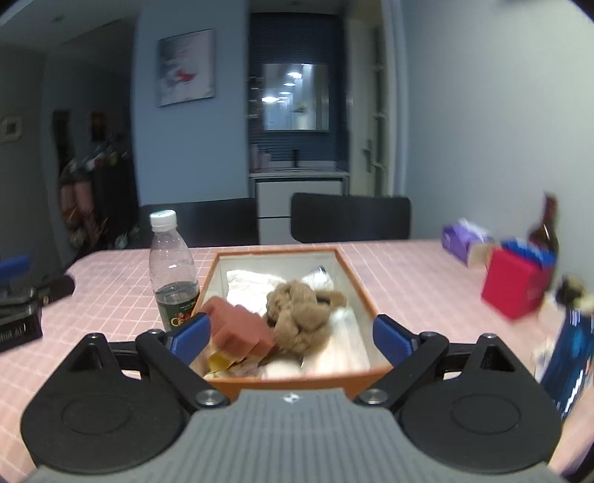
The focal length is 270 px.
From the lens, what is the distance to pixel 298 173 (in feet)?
7.035

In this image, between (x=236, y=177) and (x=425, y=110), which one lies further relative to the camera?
(x=236, y=177)

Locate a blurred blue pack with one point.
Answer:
(571, 364)

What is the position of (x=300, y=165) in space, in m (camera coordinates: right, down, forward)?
(0.077, -0.812, 2.586)

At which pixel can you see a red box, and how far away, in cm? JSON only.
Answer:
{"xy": [516, 287], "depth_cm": 41.0}

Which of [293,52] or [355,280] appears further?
[293,52]

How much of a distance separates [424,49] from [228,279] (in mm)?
1172

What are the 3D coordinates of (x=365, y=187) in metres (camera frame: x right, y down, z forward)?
(0.568, -0.489, 2.100)

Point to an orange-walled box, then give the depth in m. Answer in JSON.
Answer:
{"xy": [357, 283], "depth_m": 0.382}

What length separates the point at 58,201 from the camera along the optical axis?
214.3 cm

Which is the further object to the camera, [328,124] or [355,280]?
[328,124]

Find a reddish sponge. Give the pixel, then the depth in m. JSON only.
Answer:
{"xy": [238, 331], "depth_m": 0.283}

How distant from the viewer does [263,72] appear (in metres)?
2.208

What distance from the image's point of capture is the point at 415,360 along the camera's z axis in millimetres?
72

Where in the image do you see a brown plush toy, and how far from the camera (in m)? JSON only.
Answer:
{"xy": [301, 316], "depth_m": 0.329}

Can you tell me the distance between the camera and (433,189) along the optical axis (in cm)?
101.6

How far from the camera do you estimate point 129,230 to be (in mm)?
3214

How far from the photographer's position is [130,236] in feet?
10.301

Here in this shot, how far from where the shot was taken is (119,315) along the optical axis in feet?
1.580

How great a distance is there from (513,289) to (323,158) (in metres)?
2.384

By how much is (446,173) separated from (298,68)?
79.49 inches

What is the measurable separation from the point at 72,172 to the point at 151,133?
4.789 ft

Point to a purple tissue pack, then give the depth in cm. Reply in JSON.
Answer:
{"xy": [464, 242], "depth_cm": 68.3}
